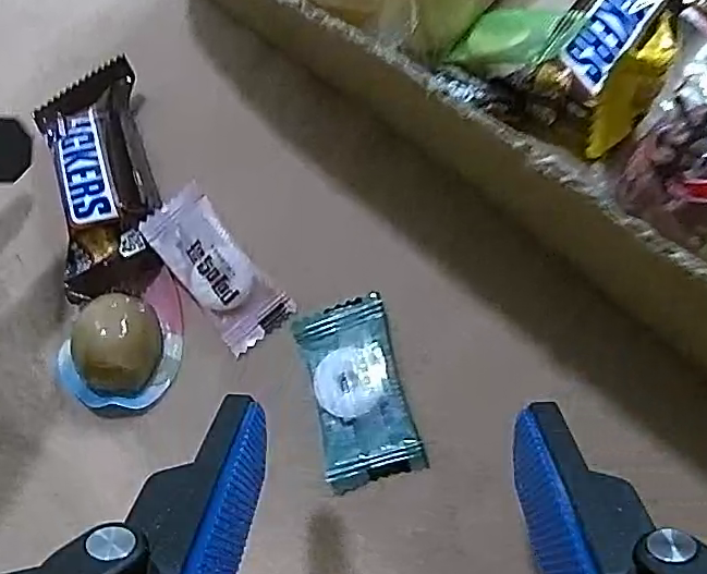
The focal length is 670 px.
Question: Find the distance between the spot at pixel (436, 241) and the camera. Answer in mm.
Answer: 183 mm

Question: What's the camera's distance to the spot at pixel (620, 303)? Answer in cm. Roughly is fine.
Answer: 16 cm

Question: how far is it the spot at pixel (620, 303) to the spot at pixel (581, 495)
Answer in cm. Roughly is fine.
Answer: 8 cm

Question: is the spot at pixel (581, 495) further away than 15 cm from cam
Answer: No

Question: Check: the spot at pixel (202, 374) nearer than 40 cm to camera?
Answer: Yes

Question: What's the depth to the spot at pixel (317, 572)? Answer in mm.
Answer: 158 mm

